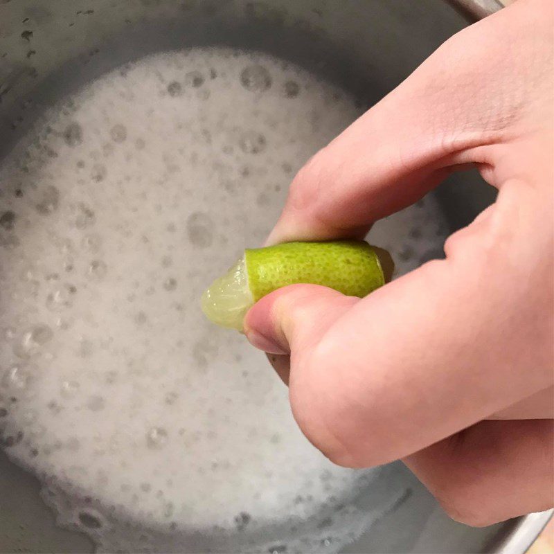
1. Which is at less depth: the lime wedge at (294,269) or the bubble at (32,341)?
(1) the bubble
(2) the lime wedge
(2) the lime wedge
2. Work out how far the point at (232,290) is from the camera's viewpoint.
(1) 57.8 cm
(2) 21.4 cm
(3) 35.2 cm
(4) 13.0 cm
(2) 21.4 cm
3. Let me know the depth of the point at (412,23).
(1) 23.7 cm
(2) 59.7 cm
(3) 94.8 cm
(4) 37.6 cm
(1) 23.7 cm
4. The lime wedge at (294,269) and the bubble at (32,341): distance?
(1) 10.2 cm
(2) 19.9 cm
(1) 10.2 cm
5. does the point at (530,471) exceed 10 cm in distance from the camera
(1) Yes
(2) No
(1) Yes
